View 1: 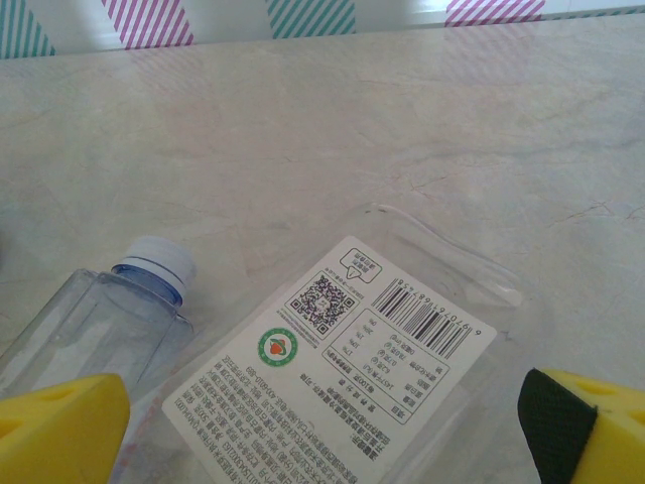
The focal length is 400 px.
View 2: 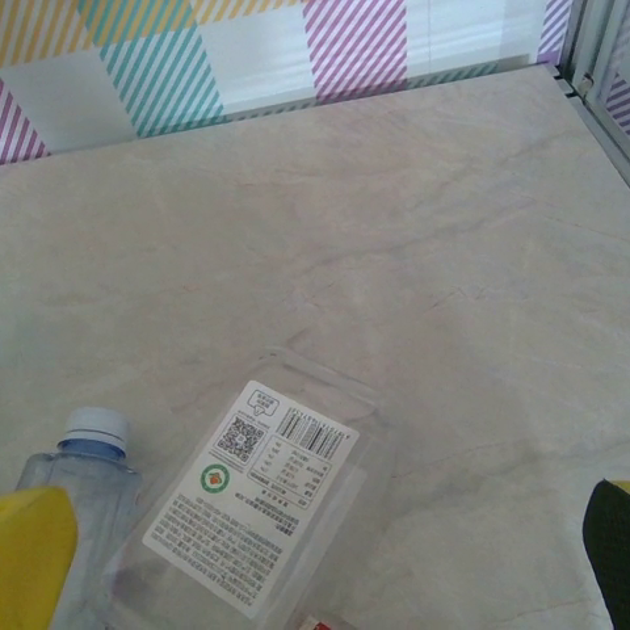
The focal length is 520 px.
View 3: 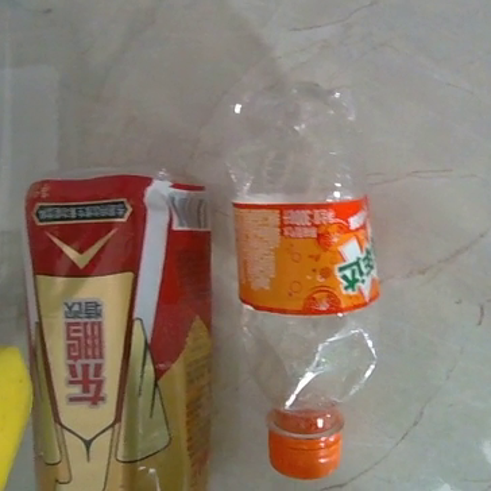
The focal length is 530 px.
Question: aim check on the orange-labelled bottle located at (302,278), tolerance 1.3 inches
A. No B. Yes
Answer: A

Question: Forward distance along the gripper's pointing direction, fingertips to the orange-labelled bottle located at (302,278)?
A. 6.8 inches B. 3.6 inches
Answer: B

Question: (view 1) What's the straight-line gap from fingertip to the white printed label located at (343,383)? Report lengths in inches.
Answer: 0.9 inches.

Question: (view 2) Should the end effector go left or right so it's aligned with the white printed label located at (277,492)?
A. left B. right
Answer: A

